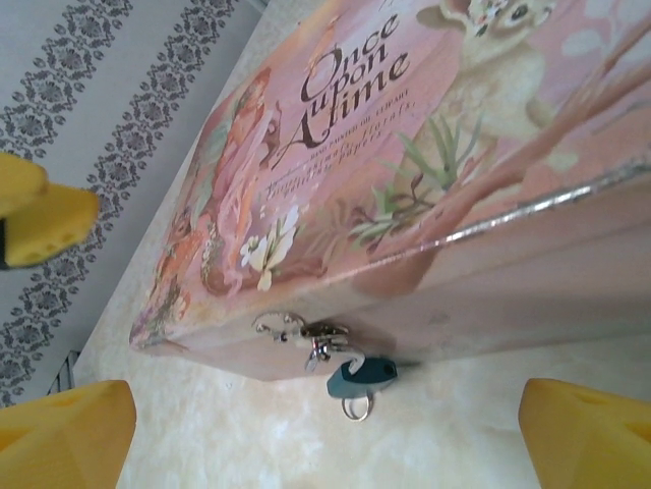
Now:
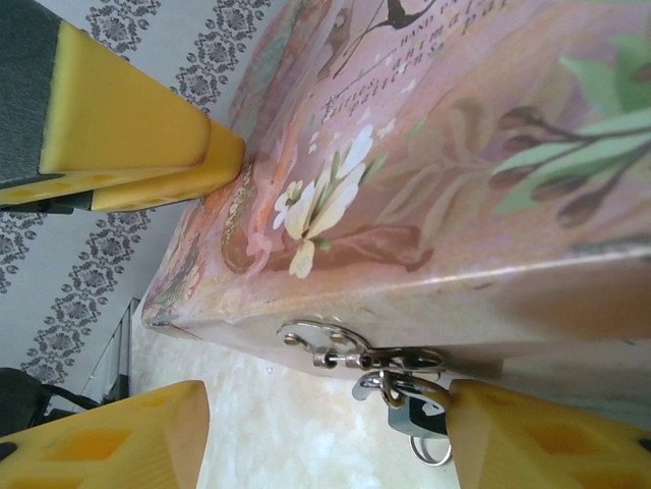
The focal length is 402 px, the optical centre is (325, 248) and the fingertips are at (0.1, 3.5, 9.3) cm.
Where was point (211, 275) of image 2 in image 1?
[198, 300]
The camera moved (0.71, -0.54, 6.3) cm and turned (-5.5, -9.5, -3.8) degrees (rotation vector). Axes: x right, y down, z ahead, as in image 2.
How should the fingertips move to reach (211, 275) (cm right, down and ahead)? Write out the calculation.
Same point in image 1: (198, 300)
Lens distortion: small
With the camera's turn undone = (198, 300) rotated by (5.5, 9.5, 3.8) degrees = (267, 254)
Parallax in x = 267 - 211 = 56 px
Pixels from centre = 267 - 325 = -58 px
Depth = (focal length · move right - pixels from centre · move ahead) / parallax = (402 · 0.71 - (-58) · 6.3) / 56 = (285.42 - (-365.4)) / 56 = 650.82 / 56 = 11.6 cm
Right of the camera = (x - centre x) · depth / focal length = (211 - 325) · 11.6 / 402 = -3.3 cm
Down from the camera = (y - centre y) · depth / focal length = (275 - 248) · 11.6 / 402 = 0.8 cm
Offset = (right, down, depth) - fingertips = (-3.3, 0.8, 11.6) - (0.1, 3.5, 9.3) = (-3.4, -2.7, 2.3) cm
Between the fingers? no
